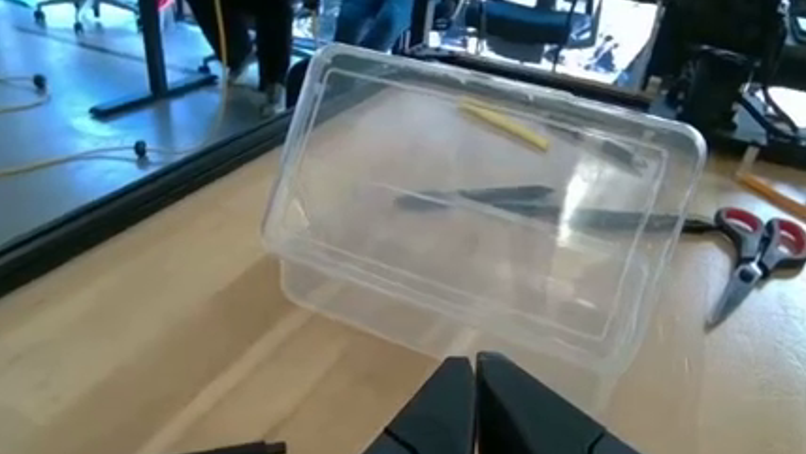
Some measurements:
For a 0.086 meters opening, is the box narrow enough?
[A] No
[B] Yes
=> A
What's the camera's distance to the box?
[A] 0.180 meters
[B] 0.287 meters
=> B
